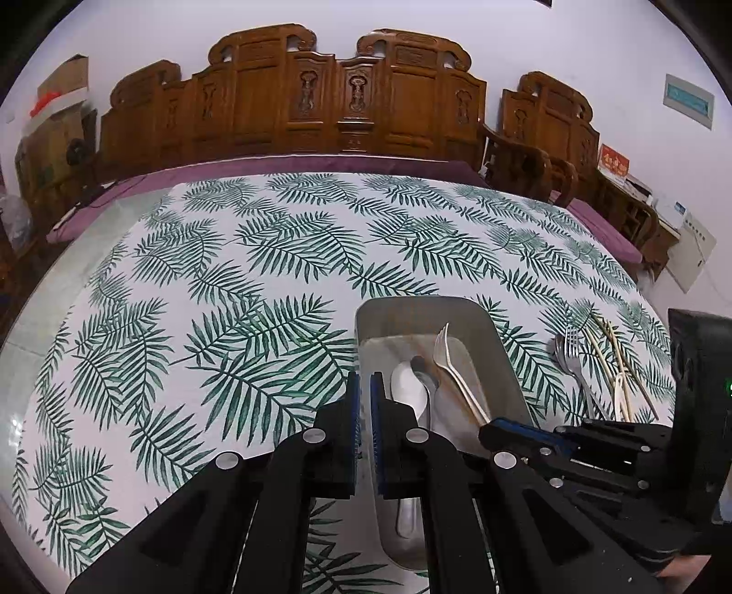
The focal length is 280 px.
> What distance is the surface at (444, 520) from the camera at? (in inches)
1.9 in
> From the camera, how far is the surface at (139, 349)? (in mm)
238 mm
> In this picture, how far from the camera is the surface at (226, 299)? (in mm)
300 mm
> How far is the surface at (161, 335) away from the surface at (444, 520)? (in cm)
32.3 cm
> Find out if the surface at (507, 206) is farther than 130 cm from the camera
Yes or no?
No
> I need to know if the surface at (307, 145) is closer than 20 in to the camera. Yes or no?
No
